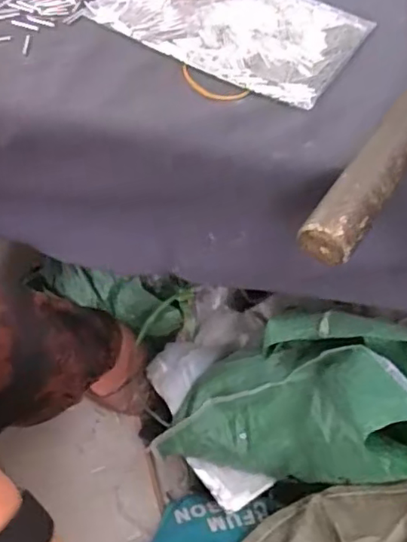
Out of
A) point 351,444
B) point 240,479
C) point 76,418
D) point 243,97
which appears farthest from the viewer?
point 76,418

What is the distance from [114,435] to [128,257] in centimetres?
36.4

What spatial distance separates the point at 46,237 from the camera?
444 mm

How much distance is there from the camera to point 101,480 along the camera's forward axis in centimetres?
69.0

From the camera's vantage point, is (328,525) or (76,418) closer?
(328,525)

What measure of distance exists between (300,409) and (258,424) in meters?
0.04

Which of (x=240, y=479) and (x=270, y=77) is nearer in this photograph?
(x=270, y=77)

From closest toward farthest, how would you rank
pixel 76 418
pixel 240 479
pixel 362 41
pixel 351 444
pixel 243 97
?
pixel 243 97, pixel 362 41, pixel 351 444, pixel 240 479, pixel 76 418

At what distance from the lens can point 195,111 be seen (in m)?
0.35

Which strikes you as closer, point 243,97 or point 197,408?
point 243,97

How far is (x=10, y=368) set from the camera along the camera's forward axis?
33.9cm

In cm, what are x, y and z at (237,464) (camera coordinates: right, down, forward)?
(3.3, 20.0, 60.1)

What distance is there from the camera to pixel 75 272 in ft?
2.48

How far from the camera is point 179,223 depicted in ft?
1.33

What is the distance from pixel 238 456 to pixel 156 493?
162 mm

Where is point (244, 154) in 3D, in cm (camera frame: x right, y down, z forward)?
(2.4, -7.0, 34.7)

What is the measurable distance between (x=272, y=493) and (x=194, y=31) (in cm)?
49.2

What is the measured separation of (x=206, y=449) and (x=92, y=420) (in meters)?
0.20

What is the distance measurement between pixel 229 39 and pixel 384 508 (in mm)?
421

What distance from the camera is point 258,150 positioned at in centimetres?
34.7

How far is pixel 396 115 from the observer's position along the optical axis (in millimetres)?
344

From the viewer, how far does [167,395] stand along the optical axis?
0.62m

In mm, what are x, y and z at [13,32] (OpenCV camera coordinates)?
(-129, -162, 379)
